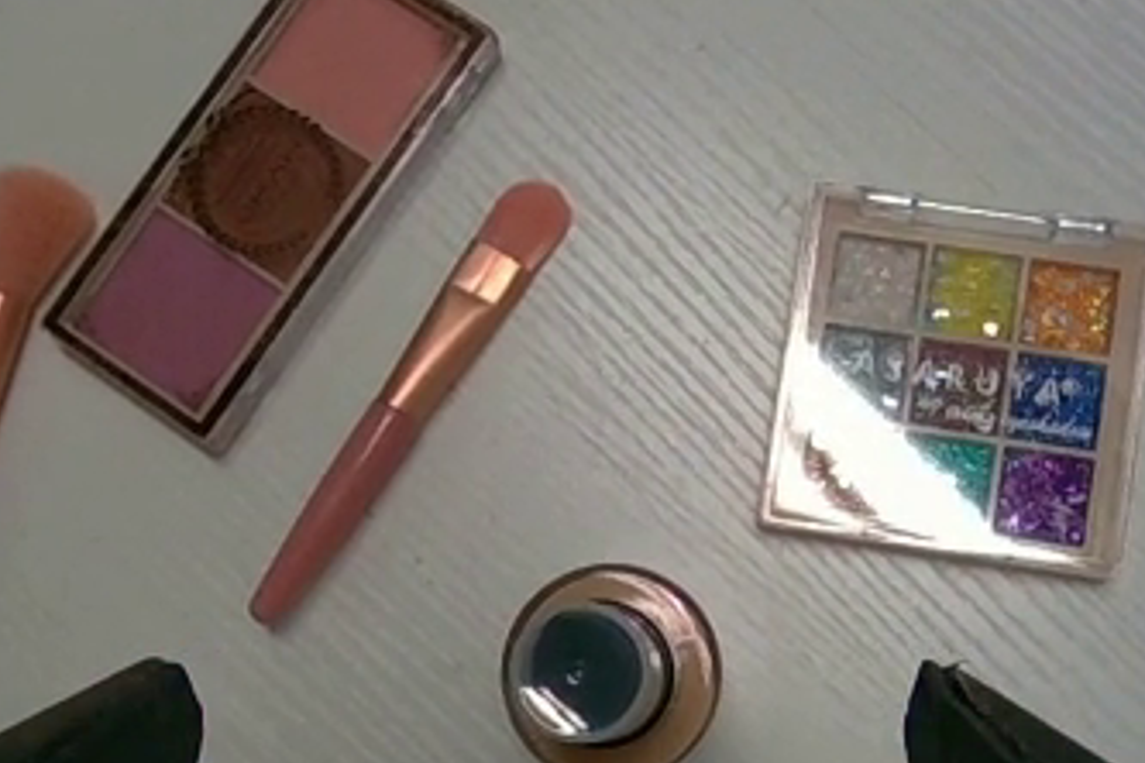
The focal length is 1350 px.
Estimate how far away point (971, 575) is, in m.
0.268
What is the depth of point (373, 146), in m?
0.281
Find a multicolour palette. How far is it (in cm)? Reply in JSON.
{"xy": [964, 376], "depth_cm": 27.1}
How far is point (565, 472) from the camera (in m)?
0.277
